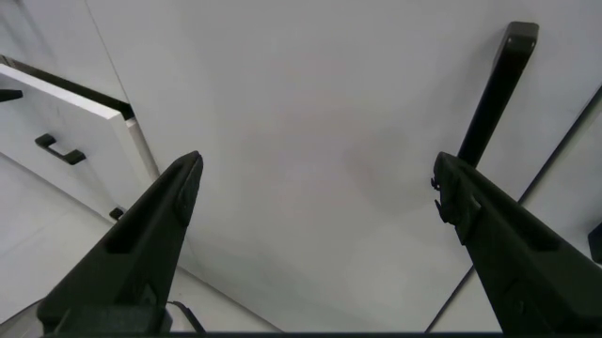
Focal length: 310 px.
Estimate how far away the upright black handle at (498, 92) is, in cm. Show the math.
True span ≈ 1.2 cm
Endpoints: (485, 87), (510, 97)
Apparent span = √((510 − 485)² + (97 − 87)²) = 27 px
Distance from the camera = focal length × true span ÷ apparent span = 310 × 1.2 ÷ 27 = 13.8 cm
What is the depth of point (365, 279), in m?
0.314
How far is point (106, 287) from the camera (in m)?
0.065
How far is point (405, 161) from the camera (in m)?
0.202
